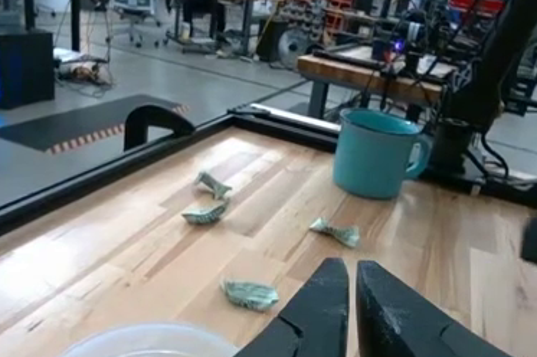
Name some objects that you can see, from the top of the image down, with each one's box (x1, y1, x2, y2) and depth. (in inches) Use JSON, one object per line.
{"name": "wooden workbench", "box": [297, 46, 453, 118], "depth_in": 54.8}
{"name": "teal enamel mug", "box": [334, 109, 432, 199], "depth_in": 24.2}
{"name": "green wrapped candy", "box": [196, 171, 232, 200], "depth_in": 22.2}
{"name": "green wrapped candy", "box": [181, 199, 229, 225], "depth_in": 19.6}
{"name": "green wrapped candy", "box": [310, 217, 360, 249], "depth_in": 20.3}
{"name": "green wrapped candy", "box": [222, 281, 279, 312], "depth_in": 15.6}

